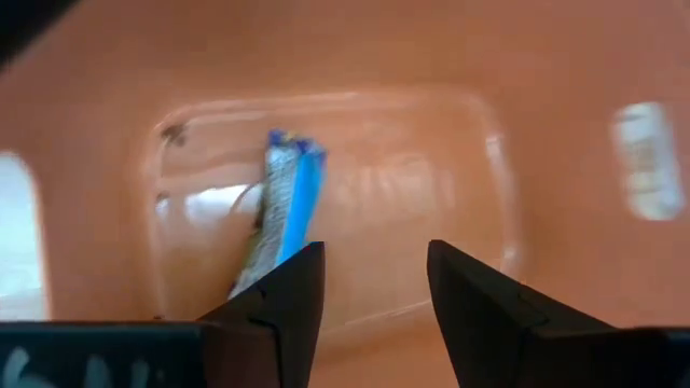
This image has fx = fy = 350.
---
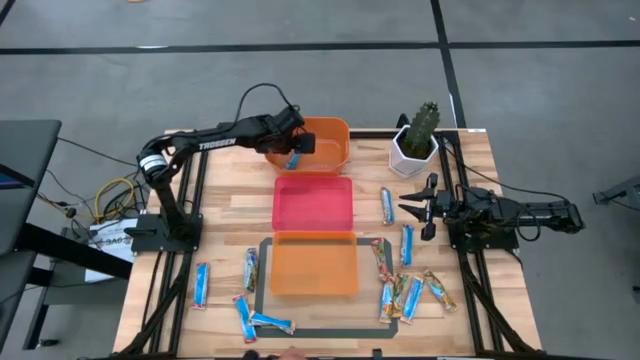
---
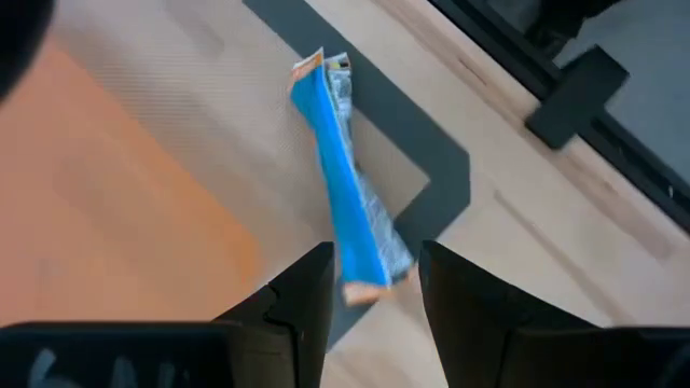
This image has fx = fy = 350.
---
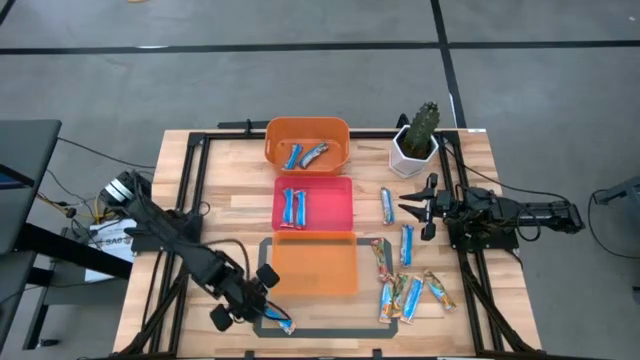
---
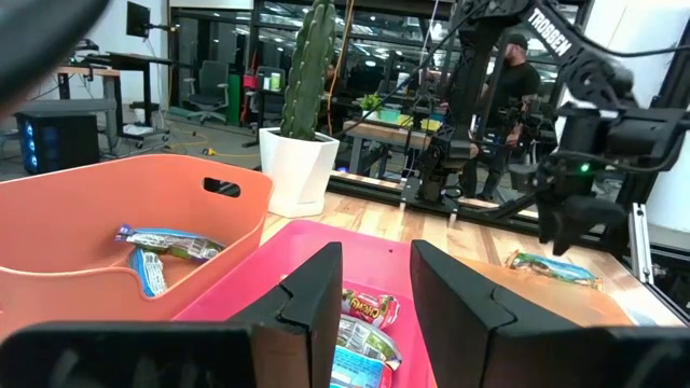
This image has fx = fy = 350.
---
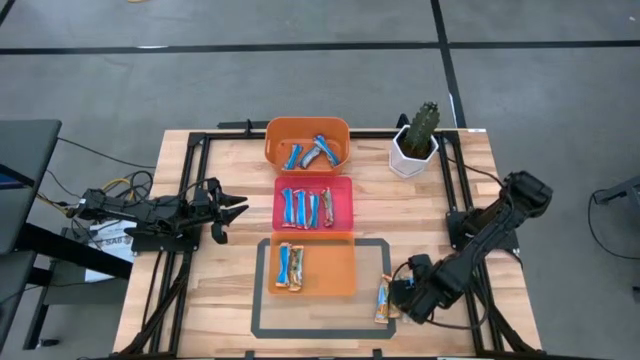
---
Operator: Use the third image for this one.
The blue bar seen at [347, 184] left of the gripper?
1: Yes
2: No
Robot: 1
